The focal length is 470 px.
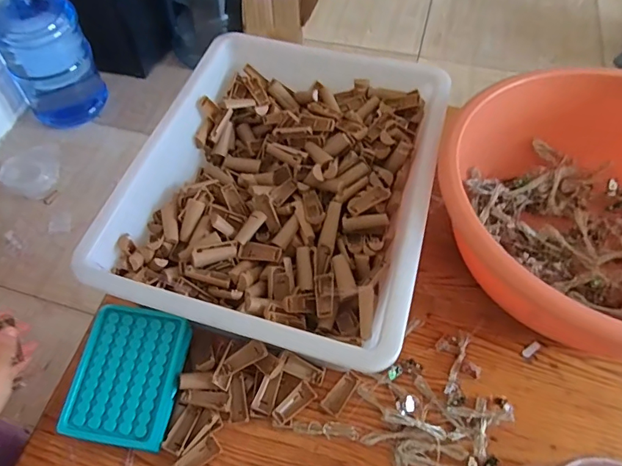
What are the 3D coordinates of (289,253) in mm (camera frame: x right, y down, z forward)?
(-26, 24, 543)

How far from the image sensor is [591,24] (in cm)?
185.7

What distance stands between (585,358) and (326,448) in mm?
300

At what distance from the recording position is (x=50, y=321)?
111.5cm

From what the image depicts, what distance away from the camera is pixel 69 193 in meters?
1.324

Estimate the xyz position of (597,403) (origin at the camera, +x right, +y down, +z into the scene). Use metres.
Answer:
(0.294, 0.176, 0.511)

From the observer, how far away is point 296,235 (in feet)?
1.795

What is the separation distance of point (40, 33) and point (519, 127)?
1294 millimetres

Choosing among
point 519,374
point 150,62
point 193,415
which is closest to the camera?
point 193,415

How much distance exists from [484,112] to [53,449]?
0.595 meters

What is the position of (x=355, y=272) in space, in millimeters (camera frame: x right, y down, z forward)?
(48, 43, 524)

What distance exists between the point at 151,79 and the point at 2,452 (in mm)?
1448

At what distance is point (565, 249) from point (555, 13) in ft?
5.663

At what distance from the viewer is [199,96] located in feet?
2.004

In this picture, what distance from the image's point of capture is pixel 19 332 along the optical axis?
0.446 m

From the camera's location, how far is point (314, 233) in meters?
0.544

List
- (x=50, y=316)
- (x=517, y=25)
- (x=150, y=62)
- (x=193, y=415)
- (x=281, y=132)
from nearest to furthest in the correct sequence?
(x=193, y=415)
(x=281, y=132)
(x=50, y=316)
(x=150, y=62)
(x=517, y=25)

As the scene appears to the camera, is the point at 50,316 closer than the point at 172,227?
No

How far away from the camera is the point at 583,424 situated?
19.63 inches

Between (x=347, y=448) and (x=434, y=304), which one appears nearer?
(x=347, y=448)

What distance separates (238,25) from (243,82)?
1090 millimetres

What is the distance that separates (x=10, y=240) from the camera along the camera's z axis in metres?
1.189

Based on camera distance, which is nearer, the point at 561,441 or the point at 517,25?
the point at 561,441
